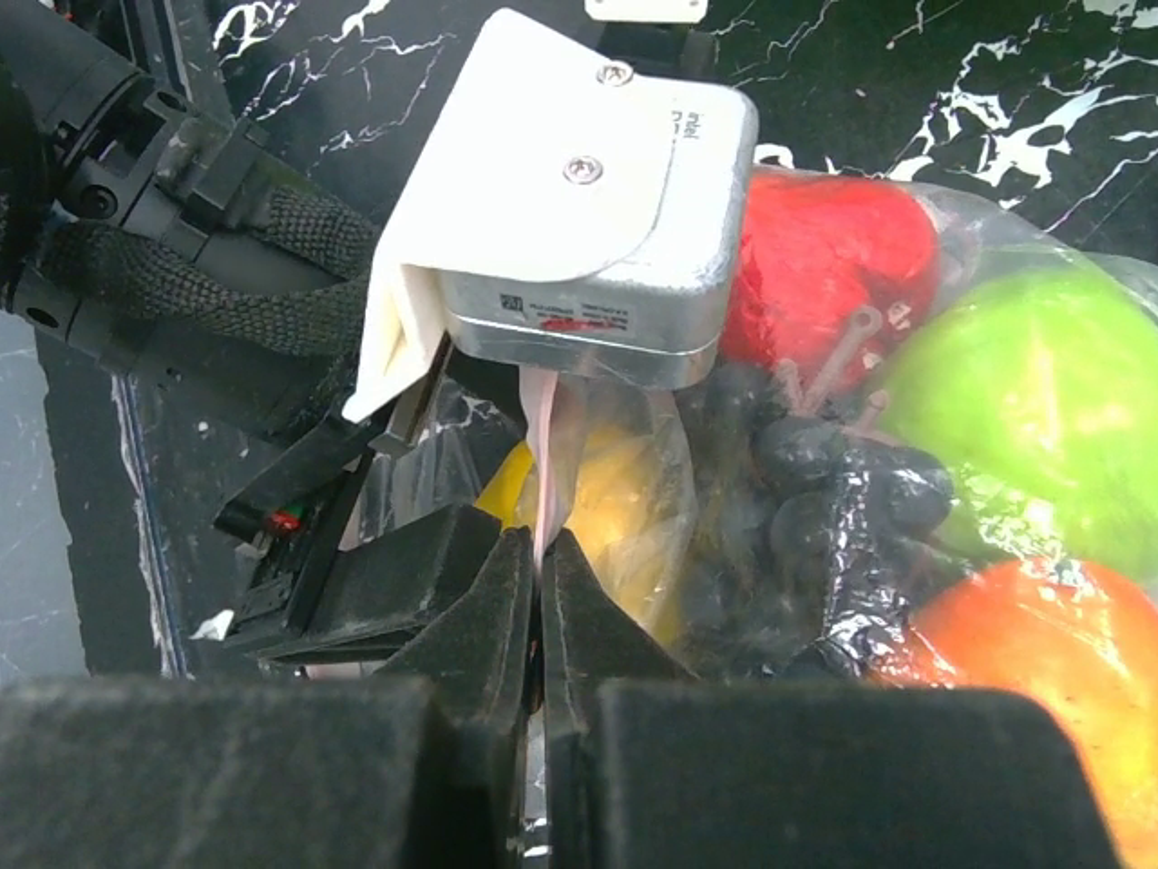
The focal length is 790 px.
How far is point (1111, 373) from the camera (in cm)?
15.3
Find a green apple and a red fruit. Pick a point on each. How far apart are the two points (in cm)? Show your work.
Green apple: at (1044, 390), depth ≈ 15.2 cm
Red fruit: at (836, 254), depth ≈ 18.1 cm
Difference across the image ≈ 4.5 cm
Depth difference = 18.1 - 15.2 = 2.9 cm
Straight-line distance = √(difference across the image² + depth difference²) = √(4.5² + 2.9²) = 5.4 cm
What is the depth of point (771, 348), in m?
0.179
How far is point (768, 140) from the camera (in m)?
0.270
